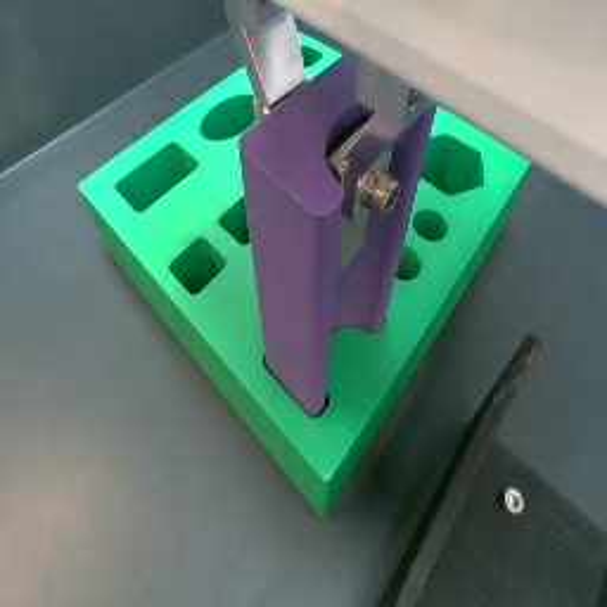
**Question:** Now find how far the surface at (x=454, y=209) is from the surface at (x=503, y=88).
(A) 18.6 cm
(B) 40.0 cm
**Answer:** (A)

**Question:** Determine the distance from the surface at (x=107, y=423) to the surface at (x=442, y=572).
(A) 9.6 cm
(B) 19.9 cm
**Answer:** (B)

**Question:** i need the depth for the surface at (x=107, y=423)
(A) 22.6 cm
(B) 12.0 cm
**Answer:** (A)

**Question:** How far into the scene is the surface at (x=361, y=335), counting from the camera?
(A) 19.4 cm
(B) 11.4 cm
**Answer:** (A)

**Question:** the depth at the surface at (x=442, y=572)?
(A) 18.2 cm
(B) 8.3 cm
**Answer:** (A)

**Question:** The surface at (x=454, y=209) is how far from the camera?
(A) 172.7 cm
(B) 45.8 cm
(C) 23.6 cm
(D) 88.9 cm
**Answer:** (C)

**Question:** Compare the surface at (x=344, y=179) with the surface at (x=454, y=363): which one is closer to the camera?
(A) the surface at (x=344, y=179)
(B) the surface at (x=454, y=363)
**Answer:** (A)

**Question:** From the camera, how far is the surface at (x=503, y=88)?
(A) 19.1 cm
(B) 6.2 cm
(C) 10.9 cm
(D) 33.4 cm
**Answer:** (B)

